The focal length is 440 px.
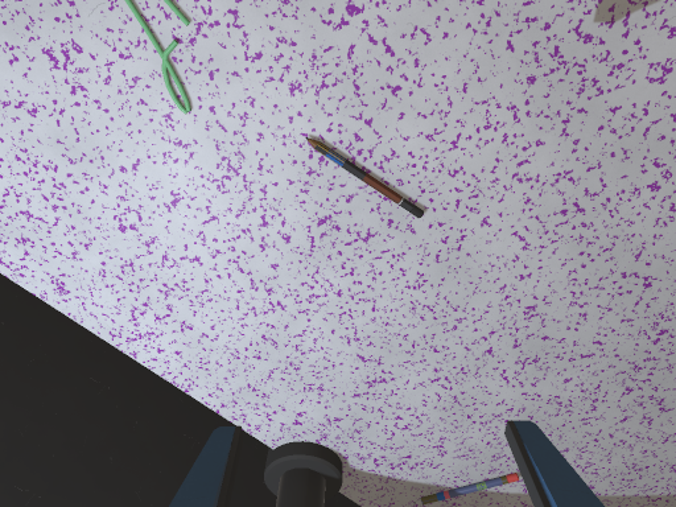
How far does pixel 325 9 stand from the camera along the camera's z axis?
0.283 m

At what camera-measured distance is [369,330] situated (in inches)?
16.22

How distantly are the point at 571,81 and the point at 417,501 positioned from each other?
1.589ft

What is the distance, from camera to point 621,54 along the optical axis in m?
0.290

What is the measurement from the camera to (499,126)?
0.315 metres

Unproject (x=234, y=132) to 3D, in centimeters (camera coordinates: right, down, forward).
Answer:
(-7.6, -8.9, 32.4)

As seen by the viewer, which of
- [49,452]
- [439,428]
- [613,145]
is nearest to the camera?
[613,145]

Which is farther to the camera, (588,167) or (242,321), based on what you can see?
(242,321)

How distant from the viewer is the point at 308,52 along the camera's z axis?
295 mm

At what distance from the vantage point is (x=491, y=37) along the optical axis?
11.32 inches

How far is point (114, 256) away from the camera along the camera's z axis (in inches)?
15.00

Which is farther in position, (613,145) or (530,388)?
(530,388)

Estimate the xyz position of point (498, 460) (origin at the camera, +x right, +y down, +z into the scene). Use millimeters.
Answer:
(182, 234, 499)

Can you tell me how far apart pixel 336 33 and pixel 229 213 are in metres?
0.157

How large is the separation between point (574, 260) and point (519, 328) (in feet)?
0.259

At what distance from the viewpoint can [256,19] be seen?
287mm

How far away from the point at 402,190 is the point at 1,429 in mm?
530
